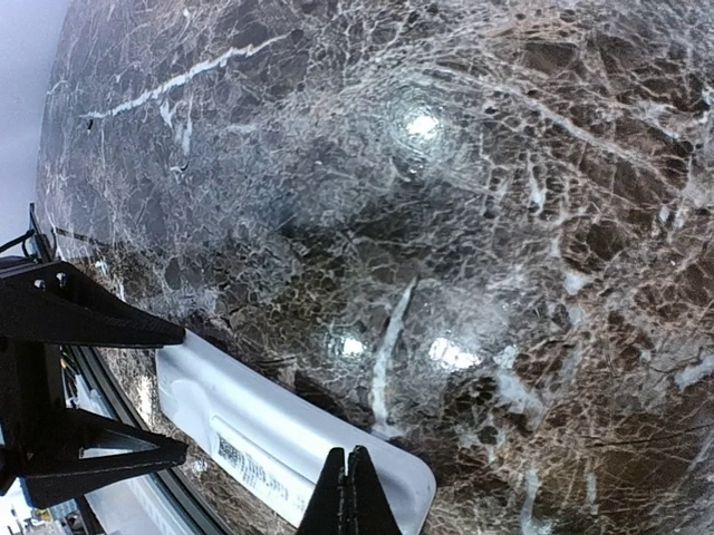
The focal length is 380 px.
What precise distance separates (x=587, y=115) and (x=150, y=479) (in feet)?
1.107

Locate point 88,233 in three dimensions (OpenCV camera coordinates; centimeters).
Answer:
(-20.9, -2.8, 26.0)

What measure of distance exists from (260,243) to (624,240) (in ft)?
0.366

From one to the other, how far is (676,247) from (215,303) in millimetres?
157

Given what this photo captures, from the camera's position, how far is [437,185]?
93 mm

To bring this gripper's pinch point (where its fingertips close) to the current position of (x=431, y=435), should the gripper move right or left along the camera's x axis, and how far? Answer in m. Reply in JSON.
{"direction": "right", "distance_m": 0.024}

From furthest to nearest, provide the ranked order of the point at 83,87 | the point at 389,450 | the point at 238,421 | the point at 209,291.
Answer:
the point at 83,87, the point at 209,291, the point at 238,421, the point at 389,450

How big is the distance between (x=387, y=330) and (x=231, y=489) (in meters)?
0.136

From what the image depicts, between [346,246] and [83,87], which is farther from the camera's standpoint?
[83,87]

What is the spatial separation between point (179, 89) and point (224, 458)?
0.546 feet

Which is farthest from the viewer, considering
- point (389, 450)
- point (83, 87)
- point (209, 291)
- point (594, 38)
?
point (83, 87)

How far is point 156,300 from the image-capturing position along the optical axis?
188mm

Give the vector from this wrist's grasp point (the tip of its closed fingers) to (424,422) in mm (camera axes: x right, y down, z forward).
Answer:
(22, -8, 8)

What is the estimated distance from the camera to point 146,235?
18.9 centimetres

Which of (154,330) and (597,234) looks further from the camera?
(154,330)

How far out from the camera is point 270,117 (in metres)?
0.125

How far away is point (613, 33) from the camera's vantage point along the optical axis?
61 mm

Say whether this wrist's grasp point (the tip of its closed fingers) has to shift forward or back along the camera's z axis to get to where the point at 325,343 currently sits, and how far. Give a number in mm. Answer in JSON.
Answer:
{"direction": "forward", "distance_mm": 26}

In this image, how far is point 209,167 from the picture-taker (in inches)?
5.84

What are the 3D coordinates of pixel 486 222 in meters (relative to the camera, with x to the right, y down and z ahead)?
(0.033, -0.011, 0.086)

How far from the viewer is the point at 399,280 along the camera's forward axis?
0.335 ft

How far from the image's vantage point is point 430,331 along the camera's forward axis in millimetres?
98

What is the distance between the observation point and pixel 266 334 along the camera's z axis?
13.6 centimetres

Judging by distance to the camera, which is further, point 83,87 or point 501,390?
point 83,87

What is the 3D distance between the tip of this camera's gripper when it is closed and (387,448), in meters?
0.013

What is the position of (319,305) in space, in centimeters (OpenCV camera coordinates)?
(-0.9, 1.2, 11.9)

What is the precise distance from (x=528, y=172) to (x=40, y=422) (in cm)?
22.1
